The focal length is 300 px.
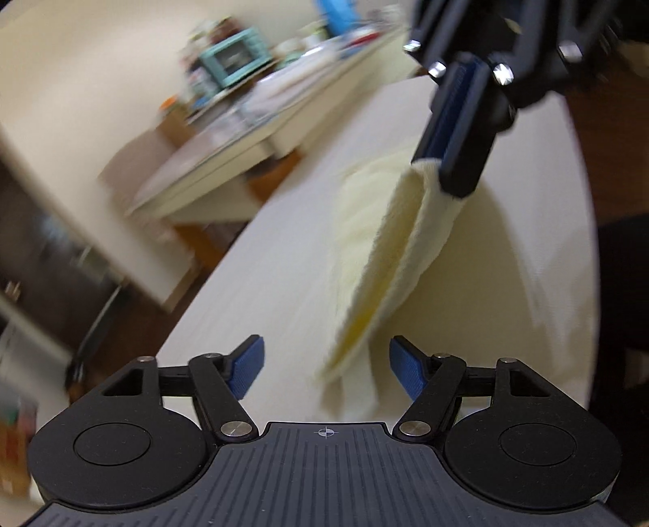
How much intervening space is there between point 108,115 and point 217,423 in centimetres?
193.2

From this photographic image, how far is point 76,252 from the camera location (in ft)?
7.257

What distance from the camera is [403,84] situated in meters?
0.489

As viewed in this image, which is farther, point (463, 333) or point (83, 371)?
point (83, 371)

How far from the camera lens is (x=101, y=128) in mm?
1241

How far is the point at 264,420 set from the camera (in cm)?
18.3

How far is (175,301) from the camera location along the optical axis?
176.1 centimetres

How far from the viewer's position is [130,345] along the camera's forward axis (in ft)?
5.894

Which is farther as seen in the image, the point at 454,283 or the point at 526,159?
the point at 526,159

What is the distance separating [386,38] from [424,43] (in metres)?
0.691

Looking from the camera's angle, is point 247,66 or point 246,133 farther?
point 247,66

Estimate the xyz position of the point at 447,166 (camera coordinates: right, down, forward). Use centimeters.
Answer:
(4.6, -3.7, 10.2)

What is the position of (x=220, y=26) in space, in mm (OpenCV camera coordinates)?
(-684, -1585, 1447)

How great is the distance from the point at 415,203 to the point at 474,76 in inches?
2.34

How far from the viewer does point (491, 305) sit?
157 millimetres

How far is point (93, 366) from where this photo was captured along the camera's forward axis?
1.968 metres

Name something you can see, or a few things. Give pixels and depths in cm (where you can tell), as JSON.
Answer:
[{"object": "white table", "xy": [284, 260], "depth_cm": 29.7}, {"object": "cluttered side table", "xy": [226, 134]}, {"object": "cream towel", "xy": [389, 251], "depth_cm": 12.6}]

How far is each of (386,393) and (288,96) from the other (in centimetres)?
47.5
